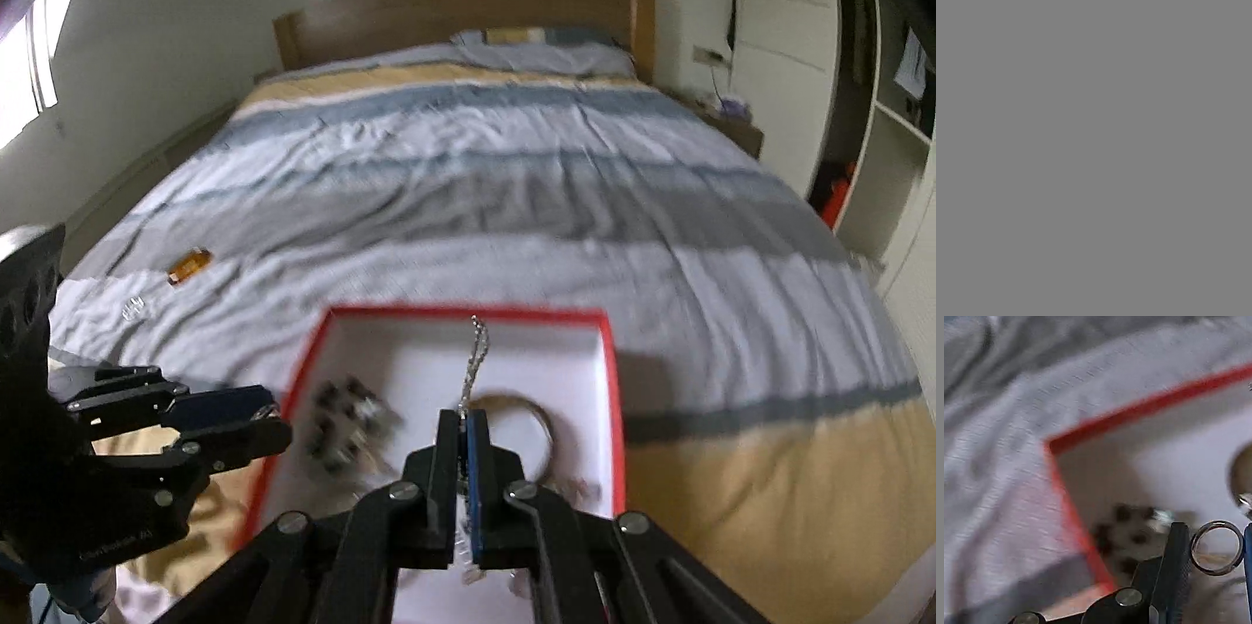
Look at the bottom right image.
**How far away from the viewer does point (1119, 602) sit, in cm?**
Somewhere near 7.8 cm.

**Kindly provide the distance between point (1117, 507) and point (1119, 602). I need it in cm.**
Around 13.6 cm.

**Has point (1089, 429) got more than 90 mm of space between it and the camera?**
Yes

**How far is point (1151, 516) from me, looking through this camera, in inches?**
Around 8.1 in.

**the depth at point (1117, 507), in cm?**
About 21.3 cm.

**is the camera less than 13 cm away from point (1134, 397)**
No

